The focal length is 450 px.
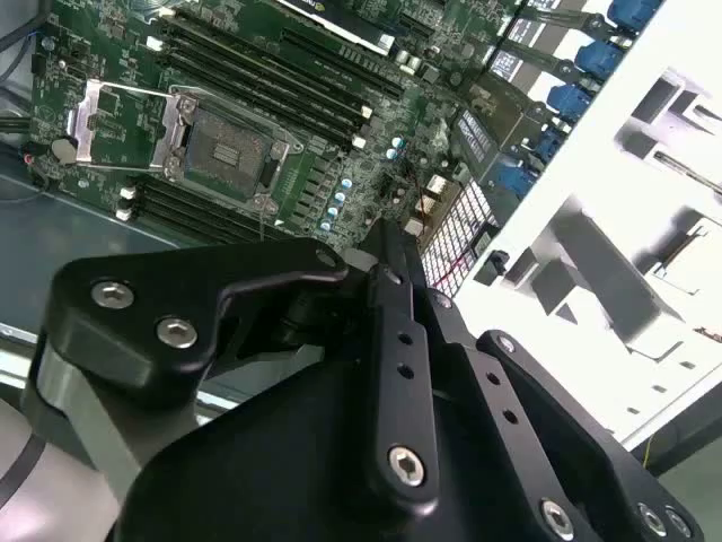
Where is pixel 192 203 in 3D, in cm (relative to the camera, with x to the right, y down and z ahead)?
(-13.6, -5.3, 36.3)

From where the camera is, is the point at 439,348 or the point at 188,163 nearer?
the point at 439,348

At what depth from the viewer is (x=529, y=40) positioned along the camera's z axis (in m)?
0.294

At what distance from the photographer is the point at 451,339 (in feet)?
0.355

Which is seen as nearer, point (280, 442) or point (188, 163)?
point (280, 442)

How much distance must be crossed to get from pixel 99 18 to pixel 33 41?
0.175ft

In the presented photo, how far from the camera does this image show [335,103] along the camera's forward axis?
31.7 cm

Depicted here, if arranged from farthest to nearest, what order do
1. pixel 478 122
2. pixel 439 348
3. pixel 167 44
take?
pixel 167 44 → pixel 478 122 → pixel 439 348

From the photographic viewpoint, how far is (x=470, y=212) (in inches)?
11.06

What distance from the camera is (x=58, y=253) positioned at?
314 mm

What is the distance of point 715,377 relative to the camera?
470 mm

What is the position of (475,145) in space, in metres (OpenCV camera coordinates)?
(0.068, -0.072, 0.259)

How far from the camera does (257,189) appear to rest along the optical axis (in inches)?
13.97

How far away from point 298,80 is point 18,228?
226mm

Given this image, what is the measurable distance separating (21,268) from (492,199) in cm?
30.4

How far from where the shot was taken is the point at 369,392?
0.074 metres

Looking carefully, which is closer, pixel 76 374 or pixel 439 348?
pixel 76 374

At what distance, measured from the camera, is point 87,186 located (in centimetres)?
35.9

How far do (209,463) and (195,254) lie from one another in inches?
1.76

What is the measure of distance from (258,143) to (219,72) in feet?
0.179

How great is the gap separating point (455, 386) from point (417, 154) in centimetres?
26.8

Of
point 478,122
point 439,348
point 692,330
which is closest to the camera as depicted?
point 439,348

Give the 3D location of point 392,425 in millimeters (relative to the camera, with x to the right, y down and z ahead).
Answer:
(5, 24, 68)
